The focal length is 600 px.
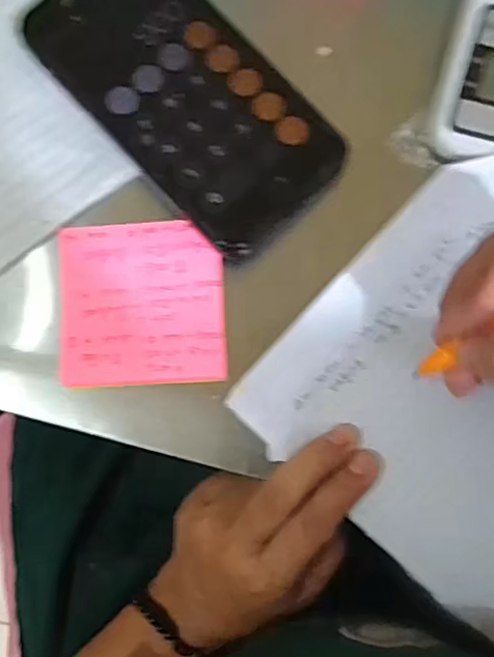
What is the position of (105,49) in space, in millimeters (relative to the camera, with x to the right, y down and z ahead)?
(-69, -131, 299)

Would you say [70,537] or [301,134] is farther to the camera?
[70,537]

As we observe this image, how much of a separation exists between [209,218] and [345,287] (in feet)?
0.23

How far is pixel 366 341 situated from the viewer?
0.29 metres

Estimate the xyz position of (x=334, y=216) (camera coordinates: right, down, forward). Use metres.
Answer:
(0.055, -0.070, 0.407)

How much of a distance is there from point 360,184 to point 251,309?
4.13 inches

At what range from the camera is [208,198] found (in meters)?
0.28

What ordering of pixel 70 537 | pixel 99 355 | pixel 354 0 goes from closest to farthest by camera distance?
pixel 99 355
pixel 354 0
pixel 70 537

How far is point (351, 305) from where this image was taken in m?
0.29

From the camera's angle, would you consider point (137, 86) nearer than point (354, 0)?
Yes

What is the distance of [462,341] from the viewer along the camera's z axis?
0.796ft

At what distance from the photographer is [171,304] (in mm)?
284

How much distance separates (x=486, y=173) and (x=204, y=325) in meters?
0.14

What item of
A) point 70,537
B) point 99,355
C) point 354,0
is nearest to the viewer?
point 99,355

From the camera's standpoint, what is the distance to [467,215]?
0.29 meters

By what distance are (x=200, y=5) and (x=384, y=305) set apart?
0.17m

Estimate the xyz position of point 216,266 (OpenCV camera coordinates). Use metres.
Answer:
(-0.015, -0.028, 0.288)

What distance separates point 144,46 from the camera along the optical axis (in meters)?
0.30

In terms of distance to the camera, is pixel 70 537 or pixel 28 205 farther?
pixel 70 537

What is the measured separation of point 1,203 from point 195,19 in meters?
0.13

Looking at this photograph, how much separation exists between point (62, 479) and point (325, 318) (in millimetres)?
258

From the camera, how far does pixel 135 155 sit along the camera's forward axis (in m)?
0.29

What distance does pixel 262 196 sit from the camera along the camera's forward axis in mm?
289
